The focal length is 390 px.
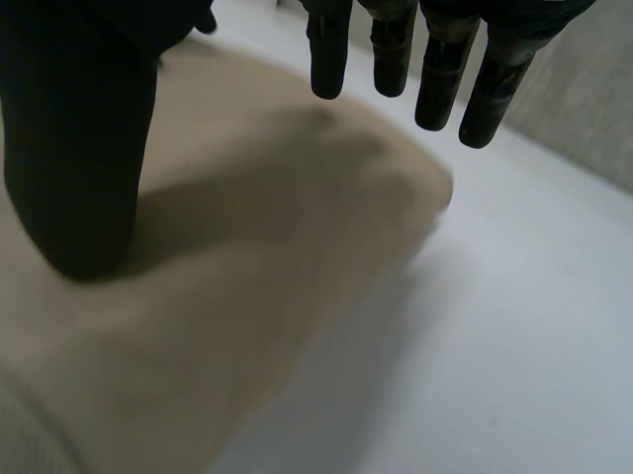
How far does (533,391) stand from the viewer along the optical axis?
0.599 feet

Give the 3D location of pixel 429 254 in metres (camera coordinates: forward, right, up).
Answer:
(0.249, 0.075, -0.013)

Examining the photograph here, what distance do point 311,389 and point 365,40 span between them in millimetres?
741

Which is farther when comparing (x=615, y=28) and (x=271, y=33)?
(x=271, y=33)

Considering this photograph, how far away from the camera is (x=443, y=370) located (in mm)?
177

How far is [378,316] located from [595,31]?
1.819ft

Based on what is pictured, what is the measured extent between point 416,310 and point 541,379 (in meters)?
0.068

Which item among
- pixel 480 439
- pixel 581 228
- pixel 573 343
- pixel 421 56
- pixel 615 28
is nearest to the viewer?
pixel 480 439

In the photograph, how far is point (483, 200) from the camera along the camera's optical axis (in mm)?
342

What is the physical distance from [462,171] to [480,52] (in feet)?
1.094

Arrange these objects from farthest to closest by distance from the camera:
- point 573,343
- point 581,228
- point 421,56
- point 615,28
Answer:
1. point 421,56
2. point 615,28
3. point 581,228
4. point 573,343

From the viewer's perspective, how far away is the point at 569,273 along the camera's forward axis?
11.04 inches

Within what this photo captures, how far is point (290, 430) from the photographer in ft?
0.451

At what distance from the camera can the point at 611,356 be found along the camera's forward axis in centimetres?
21.9

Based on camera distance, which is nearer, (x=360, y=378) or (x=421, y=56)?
(x=360, y=378)

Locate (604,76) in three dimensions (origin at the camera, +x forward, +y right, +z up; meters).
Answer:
(0.511, 0.387, 0.209)

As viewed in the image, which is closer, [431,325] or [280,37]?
[431,325]

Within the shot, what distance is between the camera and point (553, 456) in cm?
15.8

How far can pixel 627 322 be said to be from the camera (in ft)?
0.828

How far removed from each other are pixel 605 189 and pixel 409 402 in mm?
502

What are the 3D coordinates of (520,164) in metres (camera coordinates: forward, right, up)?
(0.468, 0.251, 0.084)

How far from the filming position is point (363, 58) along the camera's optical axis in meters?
0.697

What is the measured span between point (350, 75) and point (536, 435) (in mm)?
561
